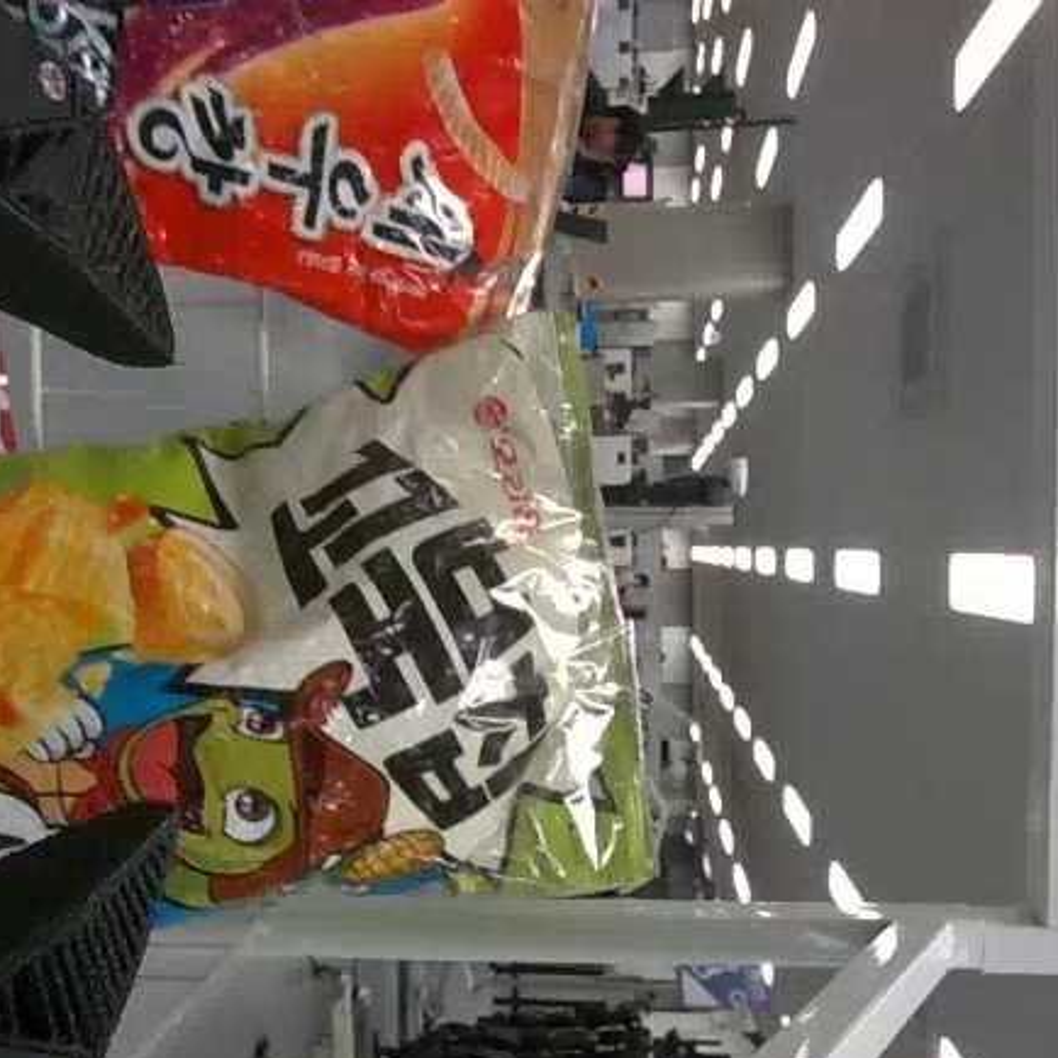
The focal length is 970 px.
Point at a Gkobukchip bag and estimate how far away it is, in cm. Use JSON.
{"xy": [318, 635], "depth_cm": 24.0}
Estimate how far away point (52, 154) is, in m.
0.119
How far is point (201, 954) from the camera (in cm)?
28.4
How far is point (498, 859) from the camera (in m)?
0.258
